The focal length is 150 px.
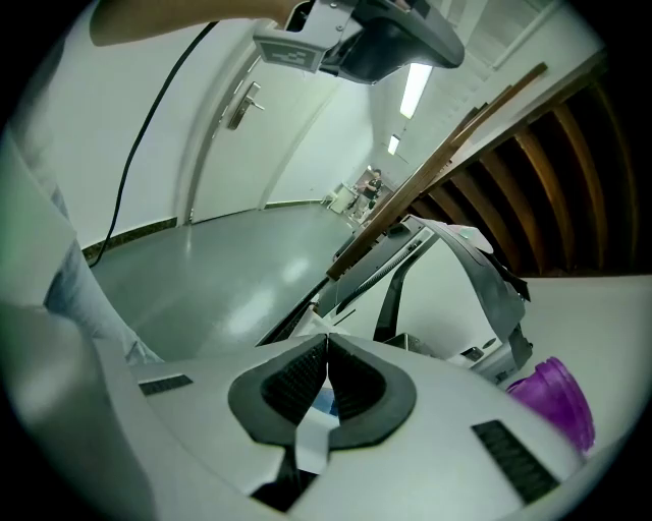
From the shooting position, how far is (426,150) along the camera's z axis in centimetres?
247.1

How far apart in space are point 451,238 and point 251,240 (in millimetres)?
1516

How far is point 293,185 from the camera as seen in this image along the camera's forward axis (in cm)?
215.0

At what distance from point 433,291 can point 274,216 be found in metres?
2.021

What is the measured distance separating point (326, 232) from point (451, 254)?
2.343 m

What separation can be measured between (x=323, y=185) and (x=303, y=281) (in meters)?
2.353

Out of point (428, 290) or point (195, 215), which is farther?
point (195, 215)

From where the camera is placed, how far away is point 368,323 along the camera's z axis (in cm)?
51.9

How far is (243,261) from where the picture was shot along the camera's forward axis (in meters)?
1.177

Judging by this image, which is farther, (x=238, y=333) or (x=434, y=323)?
(x=238, y=333)

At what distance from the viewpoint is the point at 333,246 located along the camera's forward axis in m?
2.414

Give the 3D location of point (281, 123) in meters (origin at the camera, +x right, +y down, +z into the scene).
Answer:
(-0.422, -1.213, 1.071)

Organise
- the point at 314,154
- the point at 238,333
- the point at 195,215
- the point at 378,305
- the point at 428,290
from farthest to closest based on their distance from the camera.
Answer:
the point at 314,154 > the point at 195,215 > the point at 238,333 > the point at 378,305 > the point at 428,290

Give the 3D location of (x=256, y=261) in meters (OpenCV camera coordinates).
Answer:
(-0.633, 0.013, 1.260)

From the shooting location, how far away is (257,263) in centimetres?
125.4

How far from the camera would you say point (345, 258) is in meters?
1.653

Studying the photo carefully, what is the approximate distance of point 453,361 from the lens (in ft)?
1.138

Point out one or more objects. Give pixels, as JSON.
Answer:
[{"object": "thin white strip", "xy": [311, 432]}]
